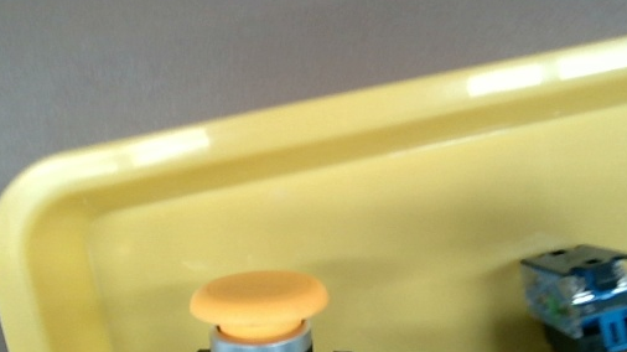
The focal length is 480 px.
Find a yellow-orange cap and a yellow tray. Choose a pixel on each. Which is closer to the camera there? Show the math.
Yellow-orange cap: pixel (259, 306), depth ≈ 12.2 cm
Yellow tray: pixel (408, 192), depth ≈ 20.1 cm
Depths: 12.2 < 20.1
Closer to the camera: yellow-orange cap
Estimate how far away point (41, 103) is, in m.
0.193
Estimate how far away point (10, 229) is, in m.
0.165
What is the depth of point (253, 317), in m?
0.120
